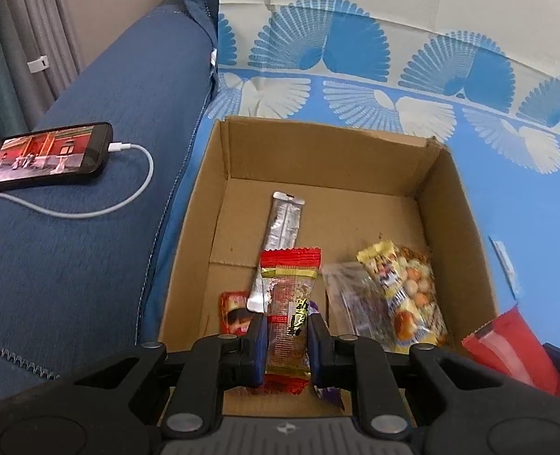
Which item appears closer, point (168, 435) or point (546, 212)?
point (168, 435)

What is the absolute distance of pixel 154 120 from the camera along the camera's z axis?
0.383 metres

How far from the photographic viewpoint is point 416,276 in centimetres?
34.3

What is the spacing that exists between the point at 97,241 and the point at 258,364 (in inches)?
9.34

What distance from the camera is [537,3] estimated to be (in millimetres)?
435

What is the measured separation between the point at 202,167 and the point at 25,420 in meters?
0.301

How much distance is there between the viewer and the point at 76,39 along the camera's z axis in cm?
74.9

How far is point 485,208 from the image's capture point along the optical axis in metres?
0.480

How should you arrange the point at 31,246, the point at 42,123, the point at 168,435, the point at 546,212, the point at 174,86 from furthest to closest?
the point at 546,212 > the point at 174,86 > the point at 42,123 > the point at 31,246 > the point at 168,435

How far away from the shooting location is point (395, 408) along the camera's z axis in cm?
6.2

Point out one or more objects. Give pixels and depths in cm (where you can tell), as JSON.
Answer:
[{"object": "clear wrapper", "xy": [352, 298]}, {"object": "pouch", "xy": [508, 354], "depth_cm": 14.6}, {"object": "box", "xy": [452, 223], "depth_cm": 35.2}, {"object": "clear bar", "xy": [288, 298]}, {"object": "white cable", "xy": [113, 209]}, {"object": "small red packet", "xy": [233, 313], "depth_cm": 34.0}]

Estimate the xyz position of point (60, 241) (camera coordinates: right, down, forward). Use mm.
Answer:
(-187, 10, 254)

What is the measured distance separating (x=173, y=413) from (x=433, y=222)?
39.9cm

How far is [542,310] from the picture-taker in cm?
37.8

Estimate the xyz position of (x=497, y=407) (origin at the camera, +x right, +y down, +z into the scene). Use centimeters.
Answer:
(4.6, 3.8, 5.6)

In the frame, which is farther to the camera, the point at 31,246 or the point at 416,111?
the point at 416,111

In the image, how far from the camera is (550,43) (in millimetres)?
483

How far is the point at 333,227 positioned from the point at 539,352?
294 mm
